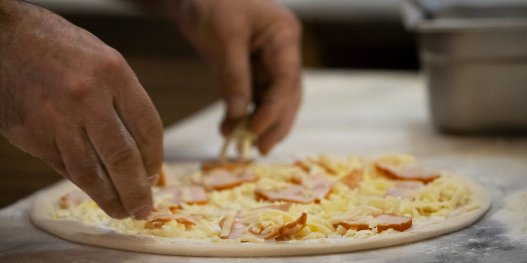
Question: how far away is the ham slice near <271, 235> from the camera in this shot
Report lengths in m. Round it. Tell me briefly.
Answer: 0.59 m from the camera.

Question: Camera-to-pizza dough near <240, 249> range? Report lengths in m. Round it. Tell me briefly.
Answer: Around 0.58 m.

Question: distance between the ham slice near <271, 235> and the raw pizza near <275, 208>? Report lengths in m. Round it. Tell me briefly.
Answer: Looks like 0.05 m.

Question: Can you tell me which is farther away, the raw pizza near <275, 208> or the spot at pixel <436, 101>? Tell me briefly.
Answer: It would be the spot at pixel <436, 101>.

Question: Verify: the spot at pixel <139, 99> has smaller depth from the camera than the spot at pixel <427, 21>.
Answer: Yes

